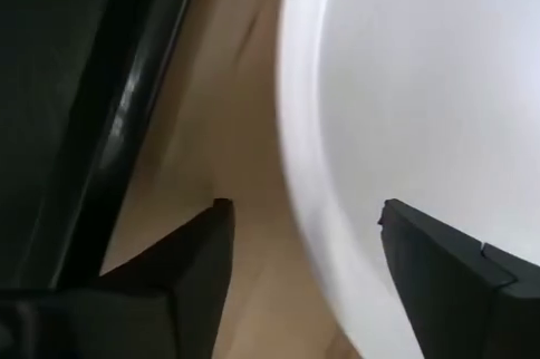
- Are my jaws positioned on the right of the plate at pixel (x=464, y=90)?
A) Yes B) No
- B
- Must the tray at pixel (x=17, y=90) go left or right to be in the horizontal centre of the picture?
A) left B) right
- B
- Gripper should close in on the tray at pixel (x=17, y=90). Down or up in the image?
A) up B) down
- A
